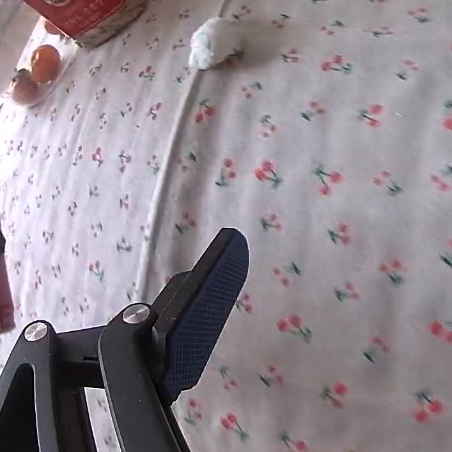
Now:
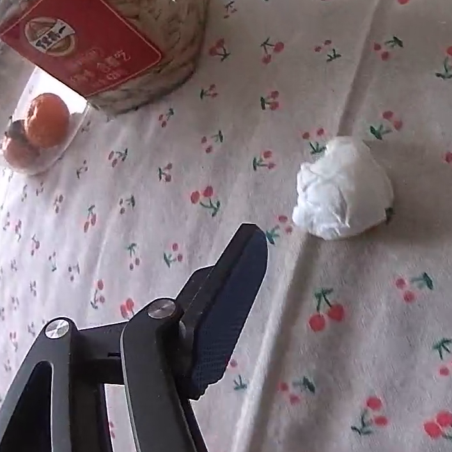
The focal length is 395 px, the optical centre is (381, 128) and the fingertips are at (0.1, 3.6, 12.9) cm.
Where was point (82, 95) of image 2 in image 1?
[72, 36]
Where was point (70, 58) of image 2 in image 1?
[67, 7]
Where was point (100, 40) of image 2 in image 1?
out of view
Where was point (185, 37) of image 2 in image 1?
out of view
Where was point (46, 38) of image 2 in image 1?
out of view
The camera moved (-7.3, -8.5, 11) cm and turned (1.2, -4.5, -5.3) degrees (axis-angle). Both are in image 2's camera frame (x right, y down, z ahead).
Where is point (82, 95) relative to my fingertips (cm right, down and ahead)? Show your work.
Same point in image 1: (72, 36)
Lens distortion: too large to triangulate
Depth by eye ≈ 18.8 cm
Right of the camera ≈ -18.1 cm
Down from the camera ≈ -2.0 cm
From the fingertips = (right, down, depth) - fingertips = (-18.1, -2.0, 18.8) - (0.1, 3.6, 12.9) = (-18.2, -5.6, 5.9) cm
Would closing now pinch that exact spot? no
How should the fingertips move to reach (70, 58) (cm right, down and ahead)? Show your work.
Same point in image 1: (67, 7)
Lens distortion: too large to triangulate
Depth by eye ≈ 15.6 cm
Right of the camera ≈ -16.2 cm
Down from the camera ≈ -3.7 cm
From the fingertips = (right, down, depth) - fingertips = (-16.2, -3.7, 15.6) - (0.1, 3.6, 12.9) = (-16.3, -7.3, 2.7) cm
Would closing now pinch that exact spot? no
